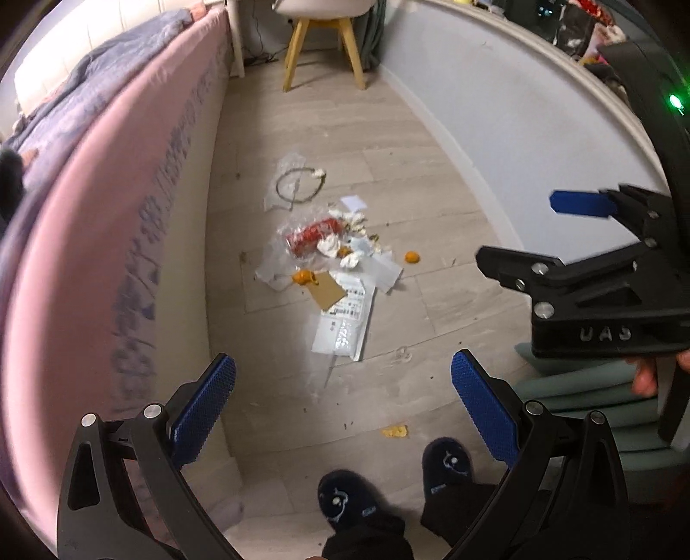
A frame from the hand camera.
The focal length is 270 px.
From the camera's point of view, which is nearer: the yellow scrap at 395,431 or the red can at 314,235?
=> The yellow scrap is closer to the camera.
Tell which is farther away: point 403,193 or the brown card at 329,292.
=> Point 403,193 sits farther back.
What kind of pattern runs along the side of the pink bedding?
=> A bluish-purple printed pattern runs along the side of the pink fabric.
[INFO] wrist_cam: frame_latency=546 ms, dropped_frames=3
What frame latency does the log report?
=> 546 ms
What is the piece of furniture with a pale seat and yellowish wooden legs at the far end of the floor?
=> It looks like a chair with angled wooden legs.
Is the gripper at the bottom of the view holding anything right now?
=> No, its two blue-padded jaws are open with nothing between them.
